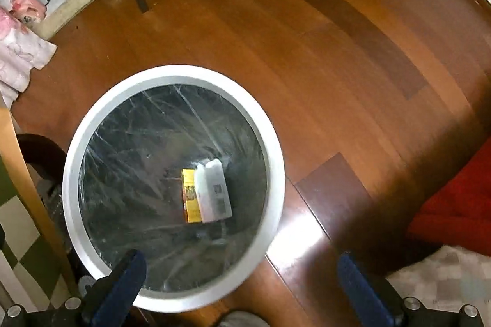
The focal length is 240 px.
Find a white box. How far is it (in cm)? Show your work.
Pixel: (214, 191)
Opposite edges: (205, 164), (218, 220)
Span in pixels = √((218 - 205)² + (220 - 164)²) = 57 px
Real span ≈ 10.4 cm
Depth = focal length × real span / span in pixels = 240 × 10.4 / 57 = 43.8 cm
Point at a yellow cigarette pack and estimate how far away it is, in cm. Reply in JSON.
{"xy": [190, 201], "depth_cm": 42.9}
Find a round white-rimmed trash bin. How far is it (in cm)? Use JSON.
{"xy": [275, 169], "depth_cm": 19.2}
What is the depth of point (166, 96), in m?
0.25
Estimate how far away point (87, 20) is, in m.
0.62
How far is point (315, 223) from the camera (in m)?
0.44
